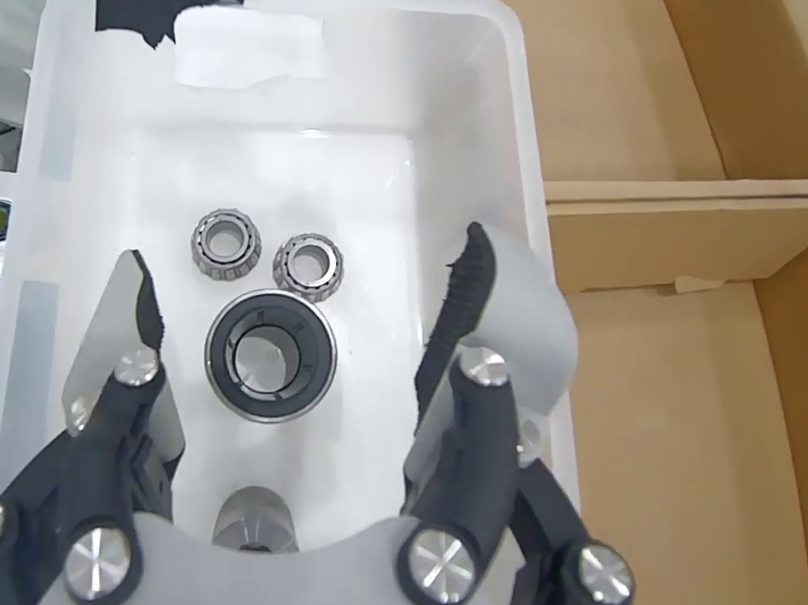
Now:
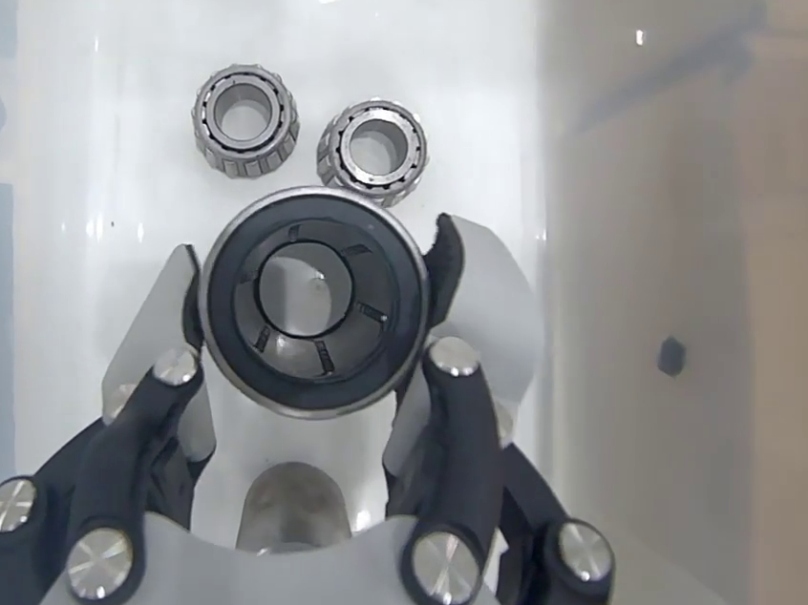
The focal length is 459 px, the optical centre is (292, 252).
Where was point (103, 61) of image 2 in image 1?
[130, 201]
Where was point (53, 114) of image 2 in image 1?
[92, 235]
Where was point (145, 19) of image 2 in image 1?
[160, 175]
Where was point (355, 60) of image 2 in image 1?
[298, 206]
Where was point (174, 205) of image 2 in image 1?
[173, 299]
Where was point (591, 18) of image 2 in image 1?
[441, 186]
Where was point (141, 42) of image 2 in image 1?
[157, 190]
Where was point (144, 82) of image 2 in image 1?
[157, 216]
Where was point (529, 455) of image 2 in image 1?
hidden
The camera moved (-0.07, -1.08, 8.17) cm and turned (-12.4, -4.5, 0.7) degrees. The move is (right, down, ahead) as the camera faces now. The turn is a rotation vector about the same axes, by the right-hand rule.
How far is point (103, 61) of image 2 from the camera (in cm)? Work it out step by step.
In image 1: (130, 201)
Lens distortion: small
With the camera's turn undone = (130, 201) rotated by (12.4, 4.5, -0.7) degrees = (162, 101)
Disparity in x = 162 - 103 = 59 px
Pixels from centre = 162 - 292 = -130 px
Depth = (focal length × move right - pixels from centre × move ahead) / disparity = (459 × (-0.07) - (-130) × 8.17) / 59 = (-32.13 - (-1062.1)) / 59 = 1029.97 / 59 = 17.5 cm
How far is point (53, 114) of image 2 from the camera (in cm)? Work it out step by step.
In image 1: (92, 235)
Lens distortion: small
With the camera's turn undone = (92, 235) rotated by (12.4, 4.5, -0.7) degrees = (127, 137)
Disparity in x = 127 - 53 = 74 px
Pixels from centre = 127 - 292 = -165 px
Depth = (focal length × move right - pixels from centre × move ahead) / disparity = (459 × (-0.07) - (-165) × 8.17) / 74 = (-32.13 - (-1348.05)) / 74 = 1315.92 / 74 = 17.8 cm
